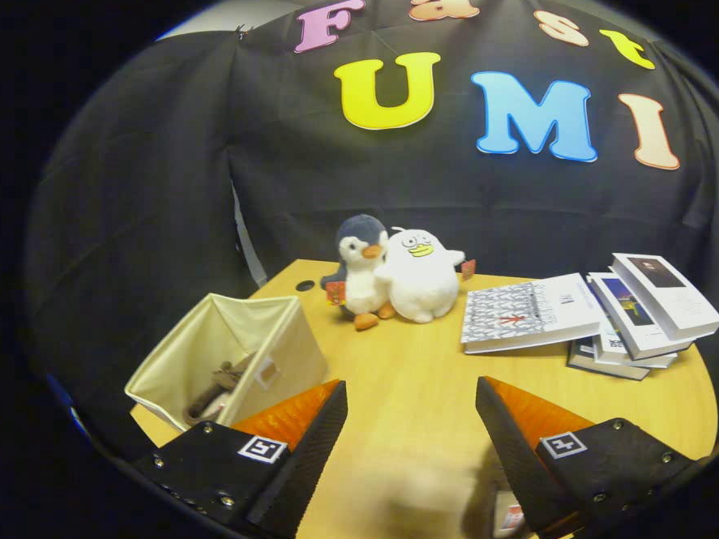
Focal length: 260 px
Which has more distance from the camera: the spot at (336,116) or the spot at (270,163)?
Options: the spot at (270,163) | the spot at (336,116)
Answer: the spot at (270,163)
